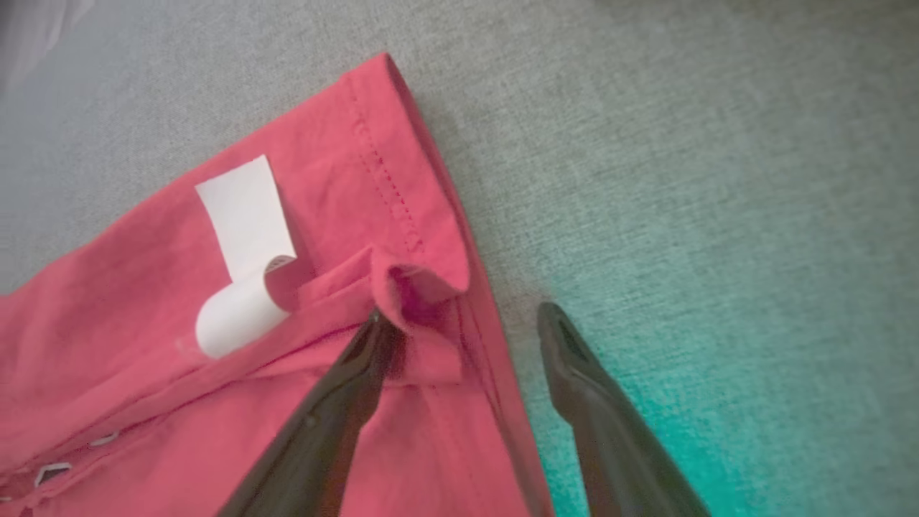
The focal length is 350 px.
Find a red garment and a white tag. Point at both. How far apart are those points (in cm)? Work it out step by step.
Red garment: pixel (106, 370), depth: about 13.1 cm
White tag: pixel (240, 313), depth: about 10.0 cm
Offset across the image: about 7.9 cm
Depth offset = 13.1 - 10.0 = 3.1 cm
Total distance = sqrt(offset across the image^2 + depth offset^2) = sqrt(7.9^2 + 3.1^2) = 8.5 cm
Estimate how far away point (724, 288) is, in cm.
8.5
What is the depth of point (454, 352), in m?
0.095
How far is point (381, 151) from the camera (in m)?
0.102
